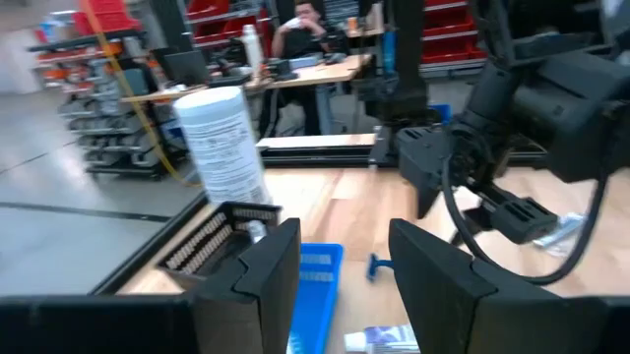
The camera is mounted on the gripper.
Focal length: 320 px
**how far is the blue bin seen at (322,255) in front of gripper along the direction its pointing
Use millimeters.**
229 mm

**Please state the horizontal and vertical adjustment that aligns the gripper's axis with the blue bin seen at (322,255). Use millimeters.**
left: 5 mm, then down: 158 mm

